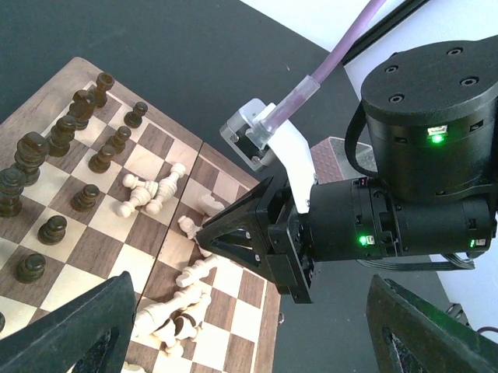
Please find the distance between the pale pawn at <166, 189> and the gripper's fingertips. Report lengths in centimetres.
Distance is 18.7 cm.
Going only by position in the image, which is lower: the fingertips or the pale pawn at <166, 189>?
In the image, the fingertips appear lower than the pale pawn at <166, 189>.
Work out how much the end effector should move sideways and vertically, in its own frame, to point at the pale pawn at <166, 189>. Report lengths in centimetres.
You'd move 7.5 cm to the left and 4.4 cm down.
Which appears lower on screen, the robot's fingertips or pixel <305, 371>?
Pixel <305, 371> is lower in the shot.
